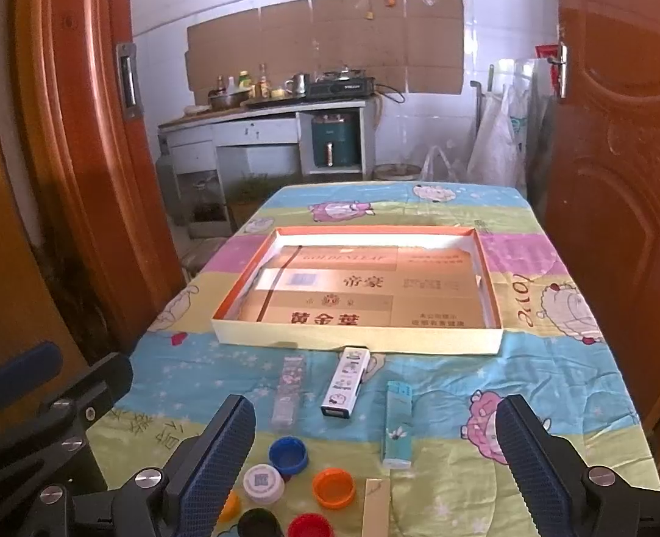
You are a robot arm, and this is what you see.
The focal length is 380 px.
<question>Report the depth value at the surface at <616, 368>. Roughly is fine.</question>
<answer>29 centimetres</answer>
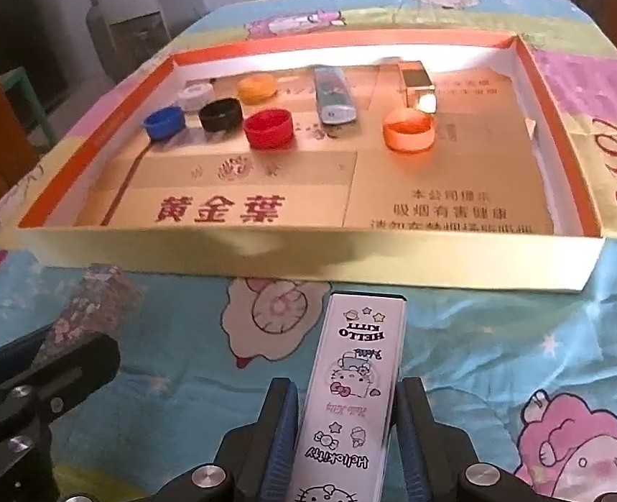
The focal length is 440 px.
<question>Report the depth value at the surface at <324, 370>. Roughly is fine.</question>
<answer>12 centimetres</answer>
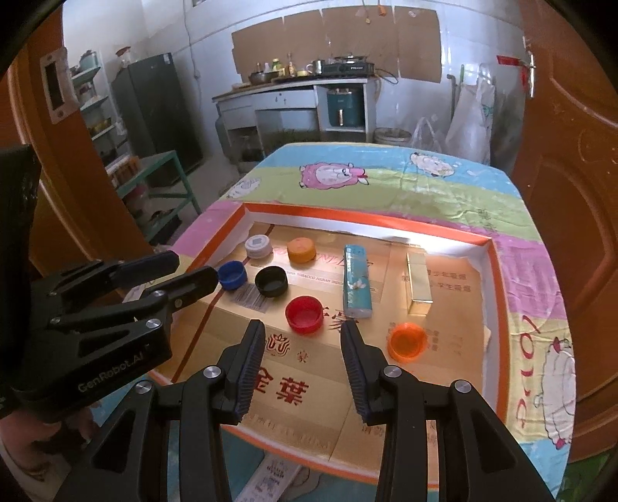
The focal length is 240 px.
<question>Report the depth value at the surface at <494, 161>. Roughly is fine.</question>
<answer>95 centimetres</answer>
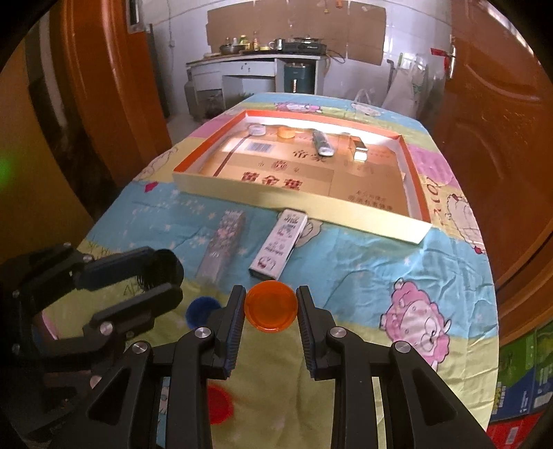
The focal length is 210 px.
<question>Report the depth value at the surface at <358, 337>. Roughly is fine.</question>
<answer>7 centimetres</answer>
